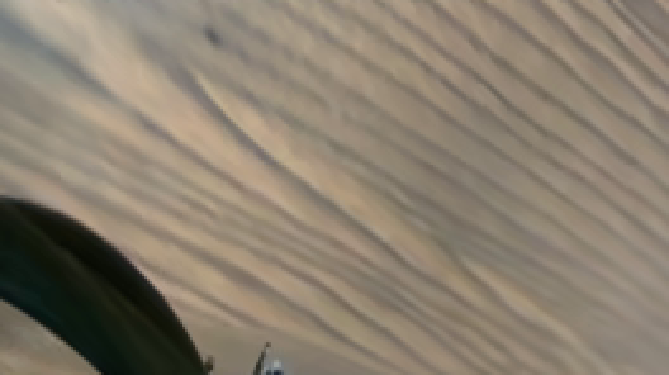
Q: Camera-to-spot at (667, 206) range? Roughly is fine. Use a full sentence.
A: The z-distance from the camera to the spot at (667, 206) is 36 centimeters.
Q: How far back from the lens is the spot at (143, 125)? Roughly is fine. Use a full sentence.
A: The distance between the lens and the spot at (143, 125) is 19 centimeters.
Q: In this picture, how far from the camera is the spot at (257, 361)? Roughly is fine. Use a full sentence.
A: From where the picture was taken, the spot at (257, 361) is about 26 centimeters away.
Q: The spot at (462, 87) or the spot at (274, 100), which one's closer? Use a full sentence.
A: Checking the spot at (274, 100) against the spot at (462, 87), the one with less depth is the spot at (274, 100).
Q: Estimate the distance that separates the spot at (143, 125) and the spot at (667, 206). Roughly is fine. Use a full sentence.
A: Going straight from the spot at (143, 125) to the spot at (667, 206) covers 26 centimeters.
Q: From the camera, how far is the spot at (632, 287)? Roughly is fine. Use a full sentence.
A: The camera depth at the spot at (632, 287) is 38 centimeters.
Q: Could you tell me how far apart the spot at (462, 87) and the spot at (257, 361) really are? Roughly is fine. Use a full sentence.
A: The spot at (462, 87) and the spot at (257, 361) are 10 centimeters apart.
